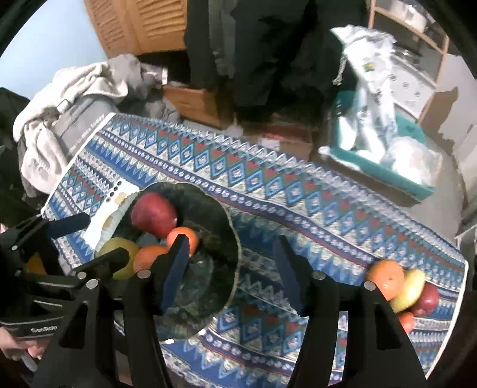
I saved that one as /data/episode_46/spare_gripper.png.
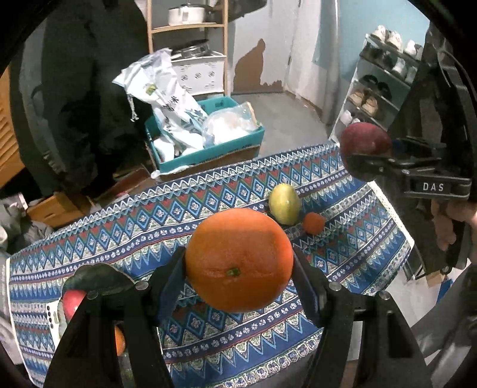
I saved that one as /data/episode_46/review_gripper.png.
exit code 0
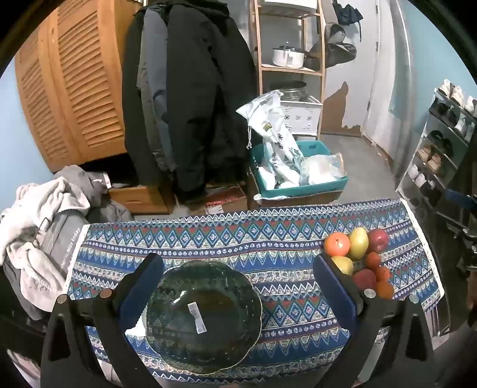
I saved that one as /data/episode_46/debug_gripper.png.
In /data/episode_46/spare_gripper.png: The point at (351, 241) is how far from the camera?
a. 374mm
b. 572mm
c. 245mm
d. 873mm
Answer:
c
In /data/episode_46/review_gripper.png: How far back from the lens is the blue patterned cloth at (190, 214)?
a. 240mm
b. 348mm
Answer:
b
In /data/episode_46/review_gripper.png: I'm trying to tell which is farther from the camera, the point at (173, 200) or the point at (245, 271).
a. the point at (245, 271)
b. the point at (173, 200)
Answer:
b
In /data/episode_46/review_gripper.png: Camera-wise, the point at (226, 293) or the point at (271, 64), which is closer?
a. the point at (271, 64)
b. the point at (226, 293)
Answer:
b
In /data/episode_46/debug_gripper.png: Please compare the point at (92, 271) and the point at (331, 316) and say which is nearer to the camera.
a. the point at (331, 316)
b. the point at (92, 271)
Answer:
a
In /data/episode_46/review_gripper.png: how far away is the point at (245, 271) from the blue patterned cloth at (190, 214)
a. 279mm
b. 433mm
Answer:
a
